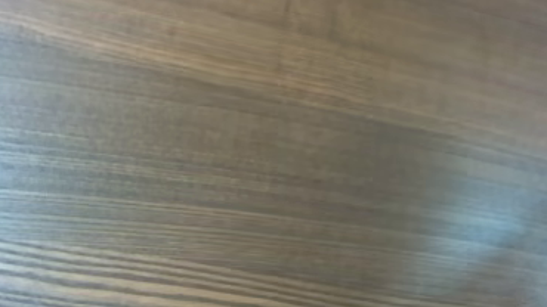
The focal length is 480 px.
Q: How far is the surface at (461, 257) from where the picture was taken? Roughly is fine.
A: I'd estimate 34 centimeters.
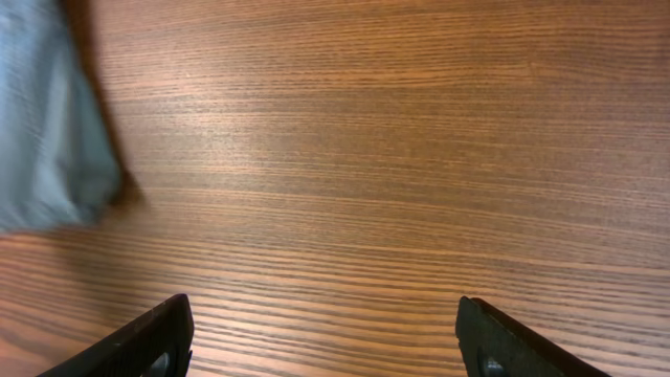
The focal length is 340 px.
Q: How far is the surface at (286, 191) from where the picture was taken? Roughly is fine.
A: I'd estimate 27 centimeters.
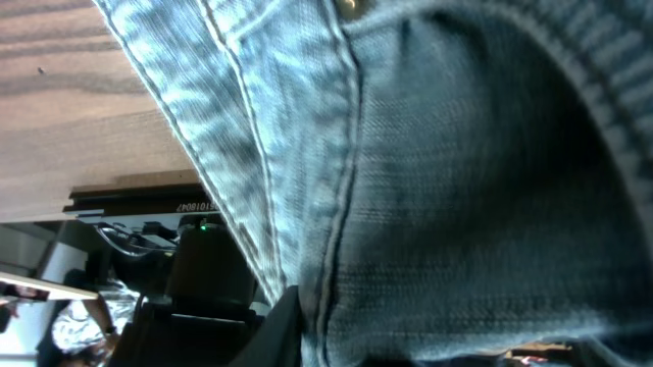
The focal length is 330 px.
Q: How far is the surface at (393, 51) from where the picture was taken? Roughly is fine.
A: I'd estimate 13 centimeters.
